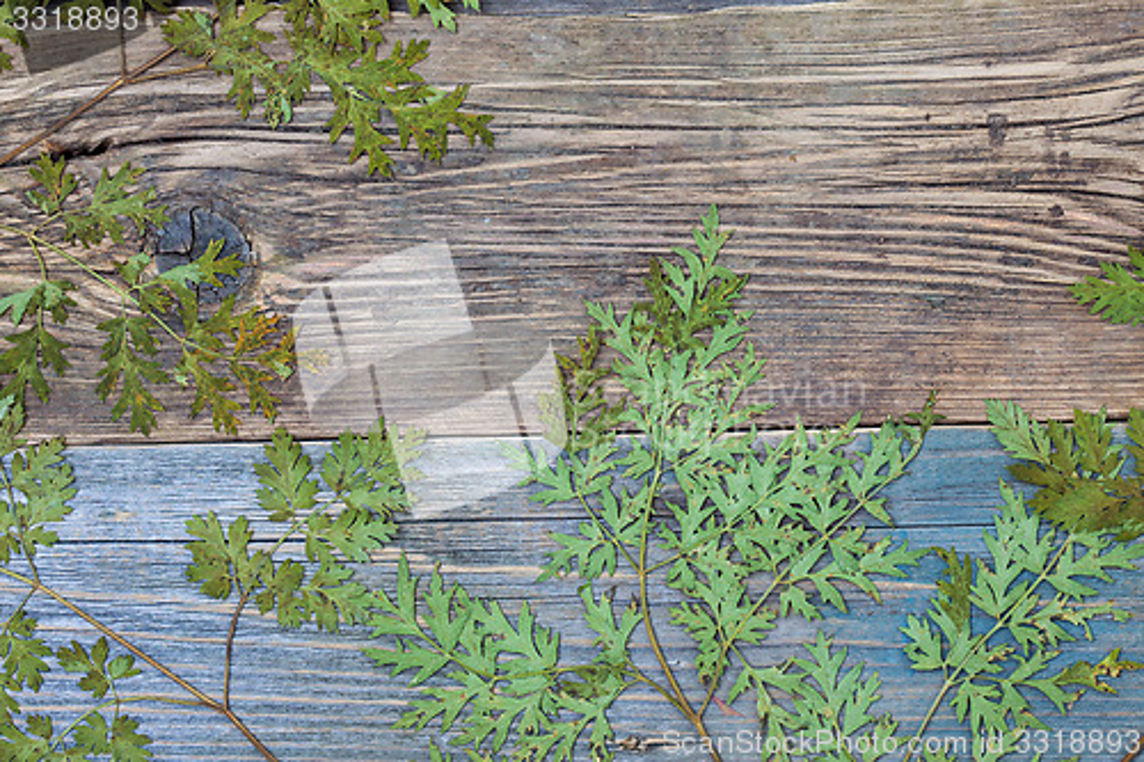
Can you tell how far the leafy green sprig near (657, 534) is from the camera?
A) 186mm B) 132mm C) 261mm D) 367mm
C
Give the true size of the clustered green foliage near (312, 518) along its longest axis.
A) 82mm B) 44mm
A
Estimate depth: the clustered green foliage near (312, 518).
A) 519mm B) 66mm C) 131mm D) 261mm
D
